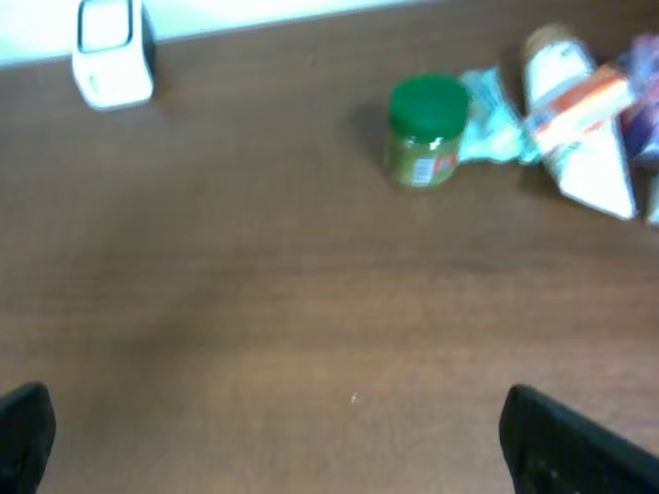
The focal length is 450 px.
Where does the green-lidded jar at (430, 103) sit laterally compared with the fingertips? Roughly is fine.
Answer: right 0.13 m
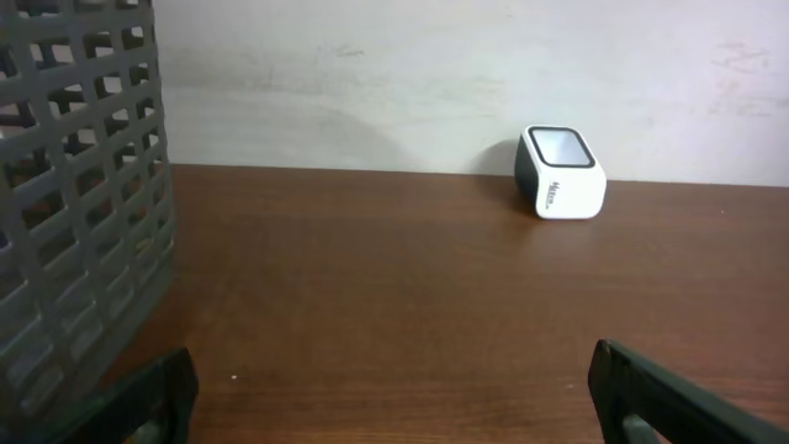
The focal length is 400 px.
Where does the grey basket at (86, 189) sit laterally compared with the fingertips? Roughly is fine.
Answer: left 0.19 m
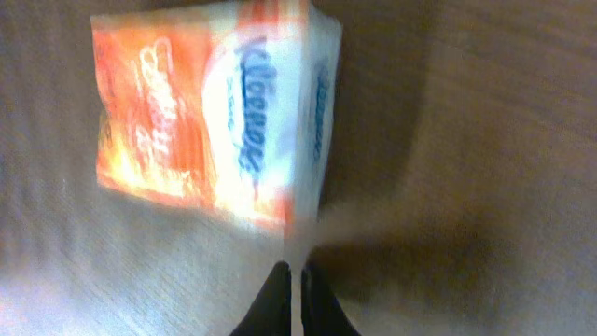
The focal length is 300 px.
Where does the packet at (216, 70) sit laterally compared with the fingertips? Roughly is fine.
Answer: left 0.02 m
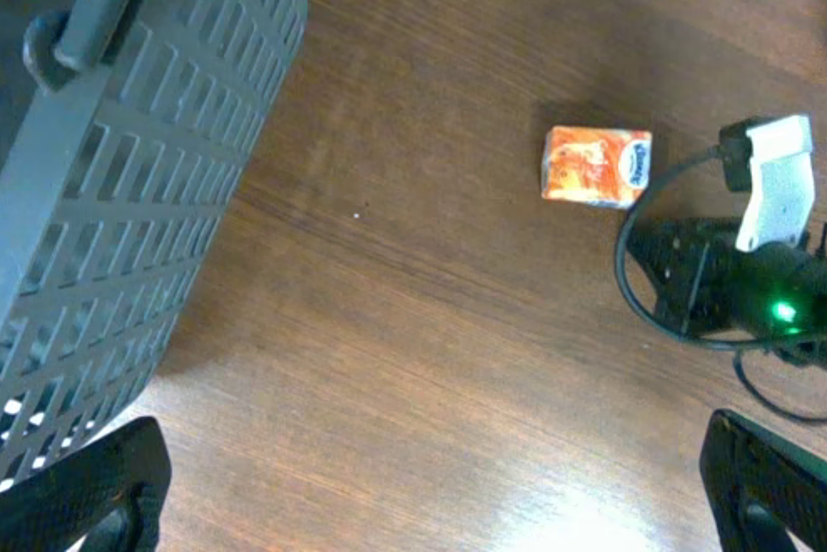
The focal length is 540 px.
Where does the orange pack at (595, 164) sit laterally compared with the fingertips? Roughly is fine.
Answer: right 0.11 m
